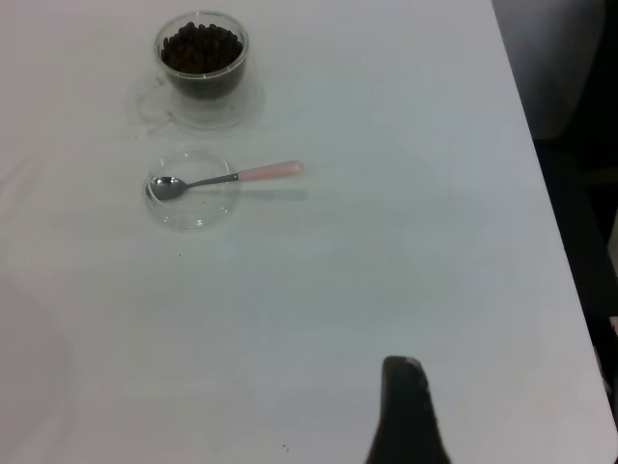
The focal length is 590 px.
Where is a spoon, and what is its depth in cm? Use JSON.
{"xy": [166, 188], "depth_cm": 54.0}
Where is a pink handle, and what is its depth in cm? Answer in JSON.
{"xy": [291, 168], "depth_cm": 53.6}
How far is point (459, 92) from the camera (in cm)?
59.8
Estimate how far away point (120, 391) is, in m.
0.452
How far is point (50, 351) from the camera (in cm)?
46.8
